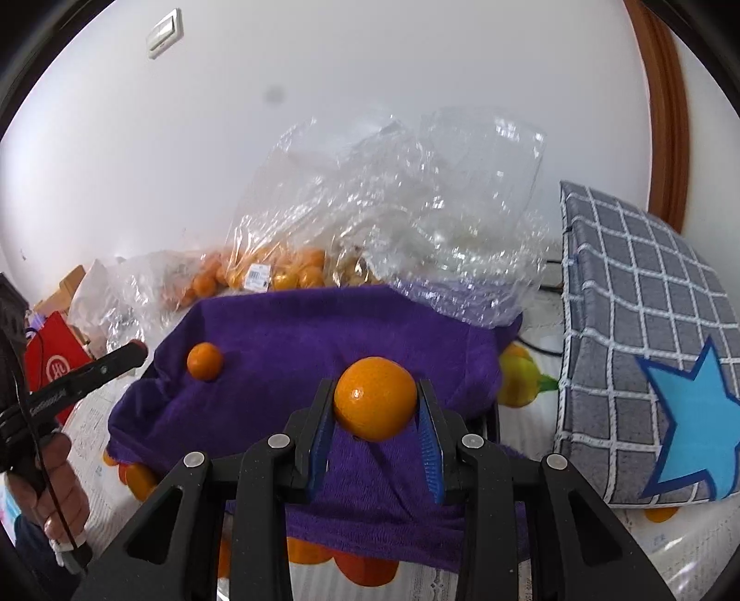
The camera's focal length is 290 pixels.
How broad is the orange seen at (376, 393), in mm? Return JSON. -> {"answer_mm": 31}
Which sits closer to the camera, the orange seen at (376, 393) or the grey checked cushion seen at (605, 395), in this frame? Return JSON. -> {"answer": "orange"}
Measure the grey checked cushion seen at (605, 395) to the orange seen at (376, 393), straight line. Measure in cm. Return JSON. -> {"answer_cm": 16.8}
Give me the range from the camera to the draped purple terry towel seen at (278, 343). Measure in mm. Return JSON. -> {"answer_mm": 279}
